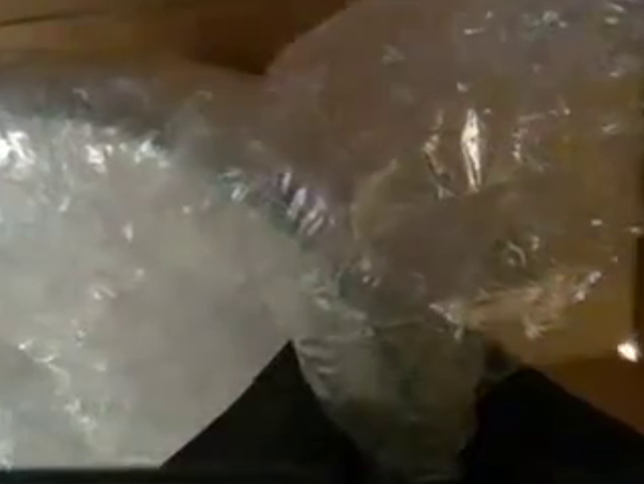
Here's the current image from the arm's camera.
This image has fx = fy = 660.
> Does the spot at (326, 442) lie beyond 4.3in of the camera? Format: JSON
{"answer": false}
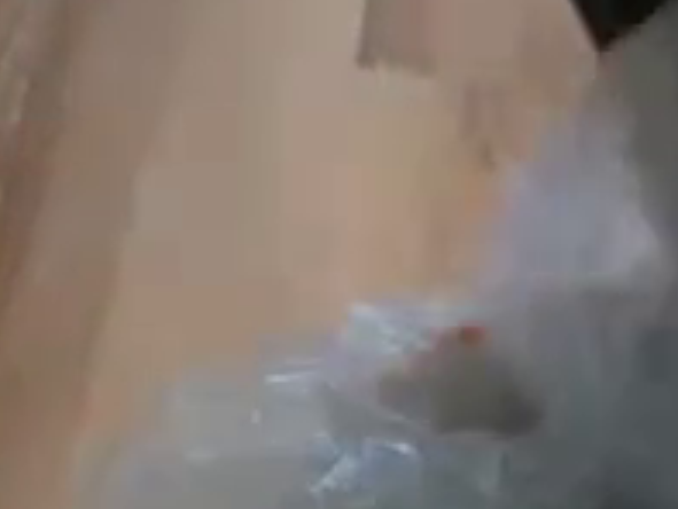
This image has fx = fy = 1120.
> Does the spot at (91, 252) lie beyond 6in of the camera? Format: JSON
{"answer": true}
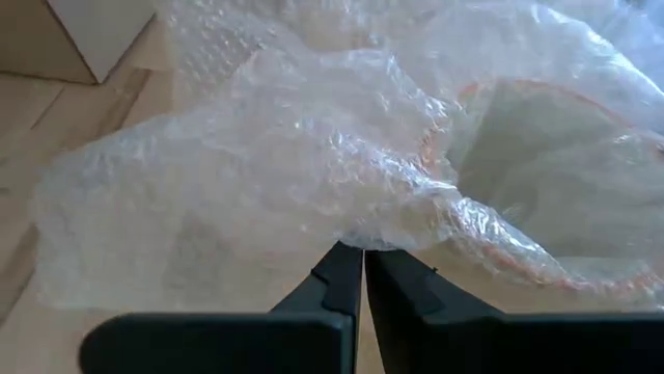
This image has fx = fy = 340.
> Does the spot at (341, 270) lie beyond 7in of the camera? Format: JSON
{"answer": false}
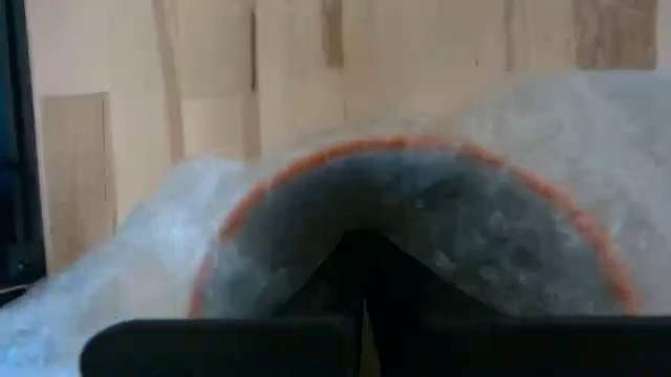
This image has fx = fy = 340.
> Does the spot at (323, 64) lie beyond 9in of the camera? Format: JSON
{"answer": false}
